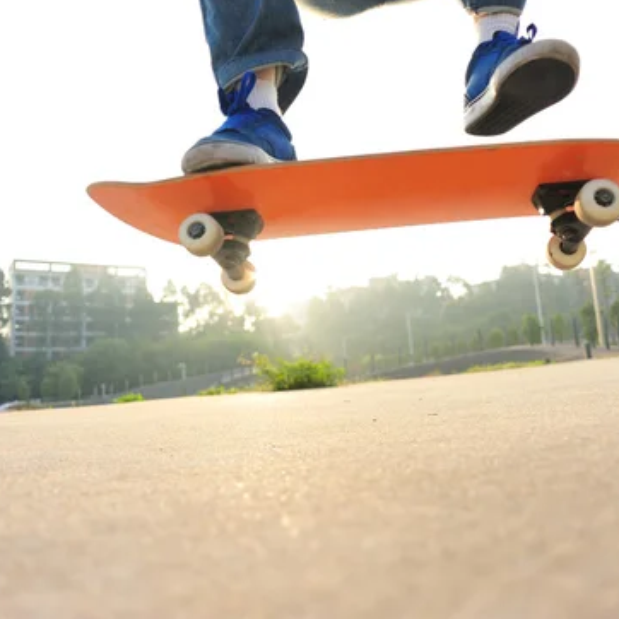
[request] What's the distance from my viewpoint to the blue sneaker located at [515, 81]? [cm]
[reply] I'd estimate 88.3 centimeters.
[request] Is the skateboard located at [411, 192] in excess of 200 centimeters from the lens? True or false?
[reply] false
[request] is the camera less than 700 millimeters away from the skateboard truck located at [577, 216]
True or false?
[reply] false
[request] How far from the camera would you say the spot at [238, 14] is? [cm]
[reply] Roughly 91.9 centimeters from the viewpoint.
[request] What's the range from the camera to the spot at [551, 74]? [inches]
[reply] It's about 34.4 inches away.
